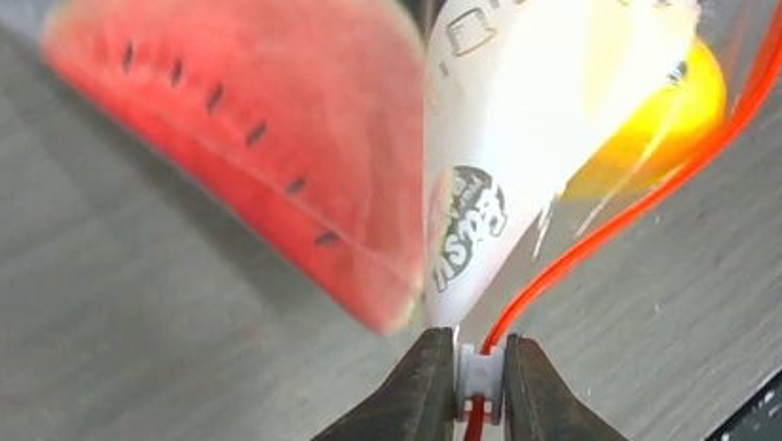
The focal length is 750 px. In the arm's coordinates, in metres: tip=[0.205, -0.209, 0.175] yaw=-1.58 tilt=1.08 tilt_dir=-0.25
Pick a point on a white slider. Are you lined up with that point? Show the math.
White slider: at (477, 367)
Spot straight below the gripper: (309, 355)
Error right in the image ≈ -0.003 m
Error up in the image ≈ -0.004 m
Image right, in the arm's axes = (cos(yaw), sin(yaw)) = (cos(-1.58), sin(-1.58)) = (-0.009, -1.000)
Image up, in the arm's axes = (-sin(yaw), cos(yaw)) = (1.000, -0.009)
Move = error right · image right + error up · image up = -0.003 · (-0.009, -1.000) + (-0.004) · (1.000, -0.009) = (-0.004, 0.003) m
New position = tip + move = (0.205, -0.209) + (-0.004, 0.003) = (0.201, -0.206) m
Distance to move = √((-0.004)² + 0.003²) = 0.005 m
Lined up (within 0.02 m)? 0.005 < 0.02, so yes
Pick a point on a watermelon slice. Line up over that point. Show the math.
Watermelon slice: at (238, 88)
Spot straight below the gripper: (309, 355)
Error right in the image ≈ -0.041 m
Error up in the image ≈ 0.075 m
Image right, in the arm's axes = (cos(yaw), sin(yaw)) = (cos(-1.58), sin(-1.58)) = (-0.009, -1.000)
Image up, in the arm's axes = (-sin(yaw), cos(yaw)) = (1.000, -0.009)
Move = error right · image right + error up · image up = -0.041 · (-0.009, -1.000) + 0.075 · (1.000, -0.009) = (0.075, 0.040) m
New position = tip + move = (0.205, -0.209) + (0.075, 0.040) = (0.280, -0.169) m
Distance to move = √(0.075² + 0.040²) = 0.085 m
Lined up to begin with (within 0.02 m)? 0.085 ≥ 0.02, so no
